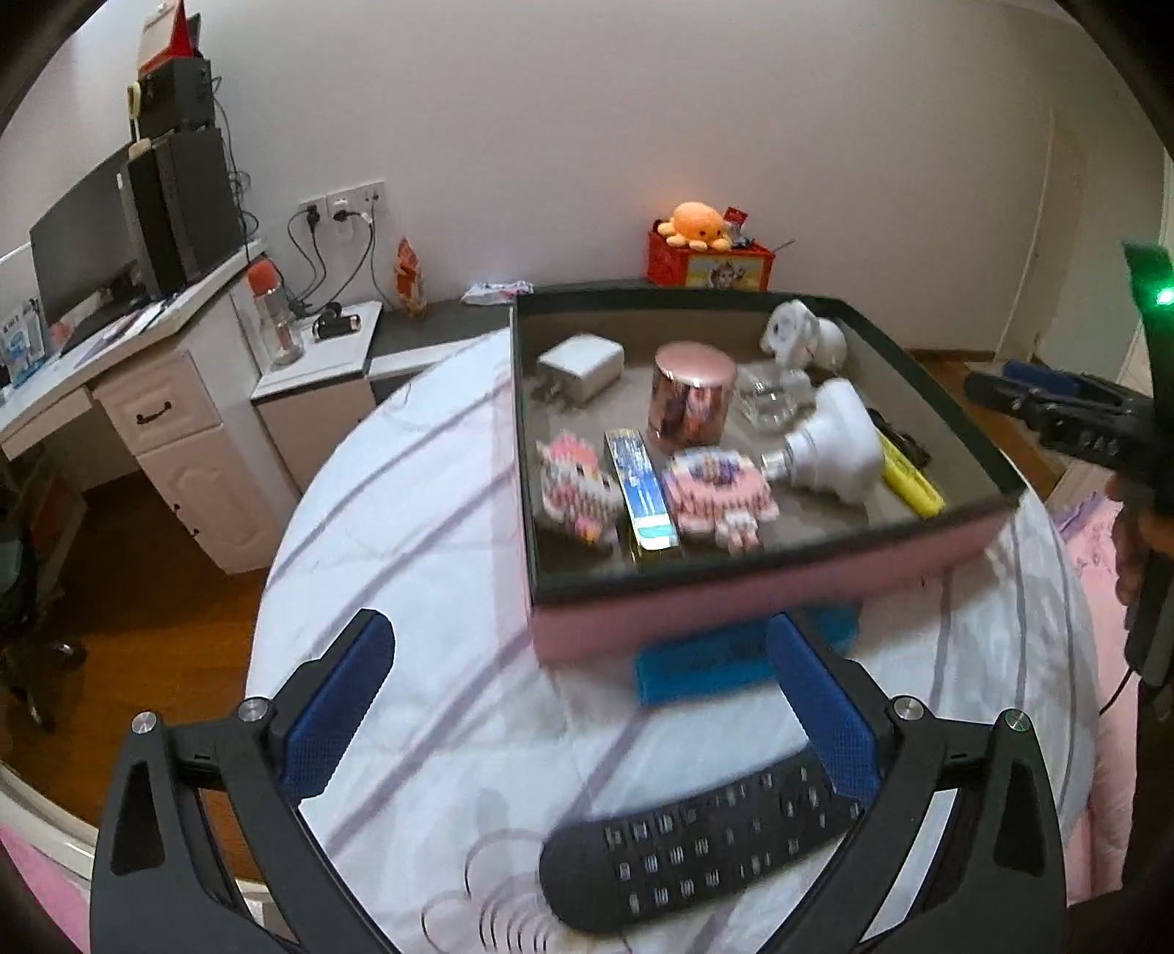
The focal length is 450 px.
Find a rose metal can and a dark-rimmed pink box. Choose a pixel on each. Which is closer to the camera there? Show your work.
Rose metal can: pixel (690, 401), depth ≈ 22.9 cm
Dark-rimmed pink box: pixel (771, 588), depth ≈ 15.5 cm
Comparison: 15.5 < 22.9
Closer: dark-rimmed pink box
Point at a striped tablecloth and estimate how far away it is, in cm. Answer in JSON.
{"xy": [412, 558], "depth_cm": 20.8}
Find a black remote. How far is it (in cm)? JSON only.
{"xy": [705, 852], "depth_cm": 10.8}
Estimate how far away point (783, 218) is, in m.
1.235
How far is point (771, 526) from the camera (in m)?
0.220
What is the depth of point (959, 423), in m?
0.215
